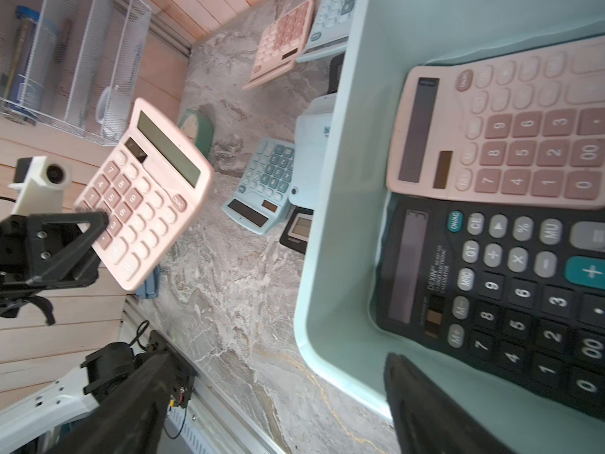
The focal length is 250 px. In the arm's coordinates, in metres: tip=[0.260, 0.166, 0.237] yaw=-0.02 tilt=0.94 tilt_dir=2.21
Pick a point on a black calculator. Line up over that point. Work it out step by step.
Black calculator: at (512, 287)
Where the gripper would land: (408, 323)
Error right in the picture ≈ 0.074 m
Error up in the picture ≈ 0.028 m
Picture right, in the arm's axes = (cos(yaw), sin(yaw)) = (cos(-0.02), sin(-0.02)) = (1.000, -0.020)
Picture up, in the arm's axes = (-sin(yaw), cos(yaw)) = (0.020, 1.000)
Move = error right × picture right + error up × picture up = 0.074 × (1.000, -0.020) + 0.028 × (0.020, 1.000) = (0.075, 0.027) m
Target = tip + move = (0.260, 0.166) + (0.075, 0.027) = (0.335, 0.193) m
Length of the move = √(0.075² + 0.027²) = 0.080 m
Lined up already (within 0.02 m)? 0.080 ≥ 0.02, so no
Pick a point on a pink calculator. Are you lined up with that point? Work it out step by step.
Pink calculator: at (149, 185)
Where the gripper would land: (408, 323)
Error right in the picture ≈ -0.184 m
Error up in the picture ≈ 0.118 m
Picture right, in the arm's axes = (cos(yaw), sin(yaw)) = (cos(-0.02), sin(-0.02)) = (1.000, -0.020)
Picture up, in the arm's axes = (-sin(yaw), cos(yaw)) = (0.020, 1.000)
Move = error right × picture right + error up × picture up = -0.184 × (1.000, -0.020) + 0.118 × (0.020, 1.000) = (-0.182, 0.122) m
Target = tip + move = (0.260, 0.166) + (-0.182, 0.122) = (0.078, 0.288) m
Length of the move = √((-0.182)² + 0.122²) = 0.219 m
Lined up (within 0.02 m)? 0.219 ≥ 0.02, so no
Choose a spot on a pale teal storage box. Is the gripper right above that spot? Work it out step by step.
Pale teal storage box: at (404, 33)
Where the gripper would land: (408, 323)
Error right in the picture ≈ 0.032 m
Error up in the picture ≈ 0.231 m
Picture right, in the arm's axes = (cos(yaw), sin(yaw)) = (cos(-0.02), sin(-0.02)) = (1.000, -0.020)
Picture up, in the arm's axes = (-sin(yaw), cos(yaw)) = (0.020, 1.000)
Move = error right × picture right + error up × picture up = 0.032 × (1.000, -0.020) + 0.231 × (0.020, 1.000) = (0.037, 0.230) m
Target = tip + move = (0.260, 0.166) + (0.037, 0.230) = (0.297, 0.396) m
Length of the move = √(0.037² + 0.230²) = 0.233 m
Lined up (within 0.02 m)? 0.233 ≥ 0.02, so no
